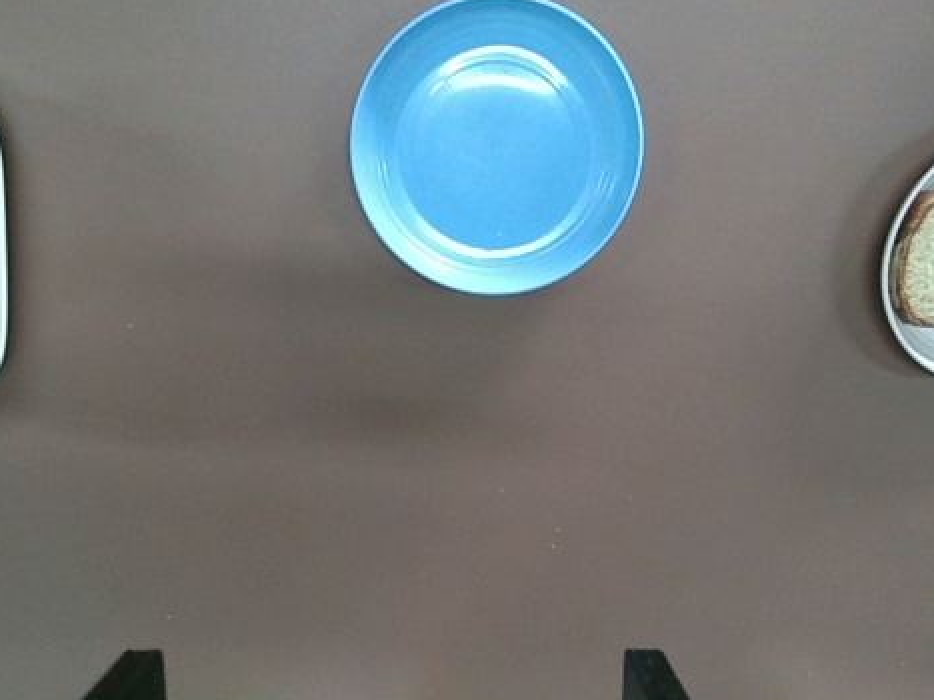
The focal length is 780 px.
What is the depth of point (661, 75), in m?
0.536
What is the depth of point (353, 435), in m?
0.619
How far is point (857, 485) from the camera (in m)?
0.644
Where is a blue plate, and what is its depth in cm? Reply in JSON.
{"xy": [495, 123], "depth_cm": 53.8}
